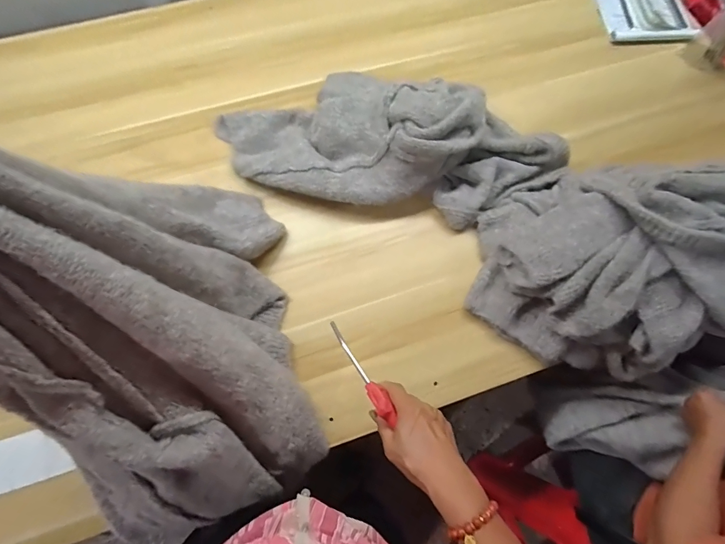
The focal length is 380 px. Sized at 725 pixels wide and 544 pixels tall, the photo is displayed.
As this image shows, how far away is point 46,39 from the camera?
775 mm

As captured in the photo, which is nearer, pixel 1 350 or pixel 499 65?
pixel 1 350

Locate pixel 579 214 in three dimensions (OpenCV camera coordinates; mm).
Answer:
(351, -92, 606)

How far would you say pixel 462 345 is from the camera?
647mm

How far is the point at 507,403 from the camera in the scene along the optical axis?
130.2 cm

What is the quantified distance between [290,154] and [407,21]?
17.72 inches

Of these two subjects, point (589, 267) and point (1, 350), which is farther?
point (589, 267)

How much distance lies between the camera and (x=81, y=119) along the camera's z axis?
74.2 centimetres

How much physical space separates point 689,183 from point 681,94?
1.295ft

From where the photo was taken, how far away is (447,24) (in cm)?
85.2

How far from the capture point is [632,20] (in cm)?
86.0

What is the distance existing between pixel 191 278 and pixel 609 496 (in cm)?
81.2

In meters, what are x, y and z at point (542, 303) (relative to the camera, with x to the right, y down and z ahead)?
(0.299, 0.053, 0.626)

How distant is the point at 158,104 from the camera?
772 mm

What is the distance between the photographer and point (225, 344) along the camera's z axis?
0.456 m

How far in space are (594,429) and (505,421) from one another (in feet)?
2.191

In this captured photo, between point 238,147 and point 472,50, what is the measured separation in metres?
0.568

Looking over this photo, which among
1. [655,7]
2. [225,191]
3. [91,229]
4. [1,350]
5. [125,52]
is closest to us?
[1,350]

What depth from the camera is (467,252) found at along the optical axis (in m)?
0.694

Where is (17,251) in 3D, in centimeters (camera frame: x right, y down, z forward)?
(-28.2, -1.7, 30.8)

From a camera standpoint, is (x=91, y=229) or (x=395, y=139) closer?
(x=91, y=229)

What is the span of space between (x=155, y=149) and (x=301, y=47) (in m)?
0.389

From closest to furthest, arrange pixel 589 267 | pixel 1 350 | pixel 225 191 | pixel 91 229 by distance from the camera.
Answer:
pixel 1 350
pixel 91 229
pixel 589 267
pixel 225 191
